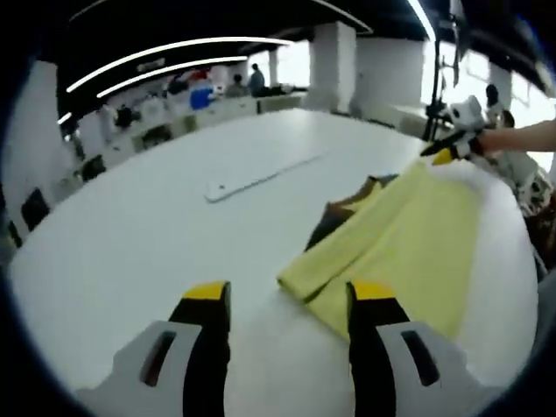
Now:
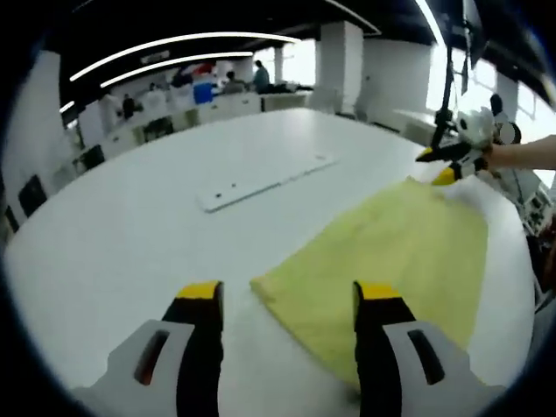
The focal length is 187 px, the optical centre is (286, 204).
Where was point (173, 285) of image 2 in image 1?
[183, 266]
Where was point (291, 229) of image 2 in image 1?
[291, 212]
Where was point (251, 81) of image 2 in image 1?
[247, 85]
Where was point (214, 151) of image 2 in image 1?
[216, 151]
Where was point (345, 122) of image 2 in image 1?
[341, 120]
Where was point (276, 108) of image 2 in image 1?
[272, 110]
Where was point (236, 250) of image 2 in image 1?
[242, 232]
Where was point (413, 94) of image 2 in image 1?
[408, 89]
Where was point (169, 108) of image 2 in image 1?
[167, 115]
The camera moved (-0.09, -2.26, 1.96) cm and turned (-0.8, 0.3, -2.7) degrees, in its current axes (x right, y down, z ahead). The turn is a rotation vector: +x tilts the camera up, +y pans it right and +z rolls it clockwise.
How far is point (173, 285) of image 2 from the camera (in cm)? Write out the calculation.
In image 1: (183, 266)
Lens distortion: too large to triangulate
Depth: about 15.0 cm
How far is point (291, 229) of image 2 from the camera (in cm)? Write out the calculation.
In image 1: (291, 212)
Lens distortion: small
Without the rotation = (291, 212) rotated by (0.8, -0.3, 2.7) degrees = (290, 210)
Shift in y = 210 - 229 = -19 px
Pixels from centre = 210 - 204 = 6 px
Depth = (focal length * move down - pixels from centre * move ahead) / shift = (187 * (-2.26) - 6 * 1.96) / (-19) = (-422.62 - 11.76) / (-19) = -434.38 / (-19) = 22.9 cm
